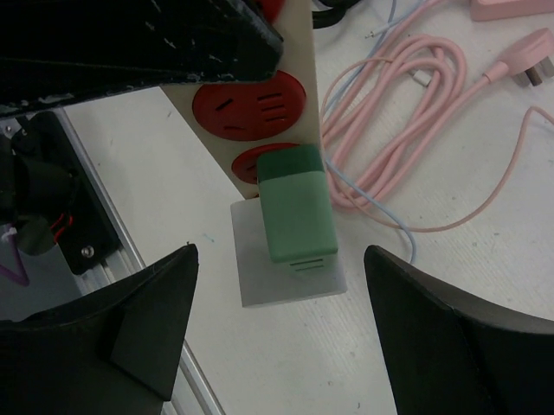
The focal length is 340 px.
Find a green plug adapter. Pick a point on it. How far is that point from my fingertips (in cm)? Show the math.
Where the fingertips would meet: at (280, 253), depth ≈ 14.9 cm
Green plug adapter: at (295, 201), depth ≈ 12.8 cm
Forward = object depth - fingertip depth = 12.8 - 14.9 = -2.1 cm
Right of the fingertips ≈ 0.6 cm
Down from the fingertips ≈ -2.2 cm
Straight-line distance = √(forward² + right² + down²) = √((-2.1)² + 0.6² + (-2.2)²) = 3.1 cm
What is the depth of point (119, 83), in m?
0.074
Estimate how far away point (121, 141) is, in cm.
39.0
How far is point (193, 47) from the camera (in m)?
0.073
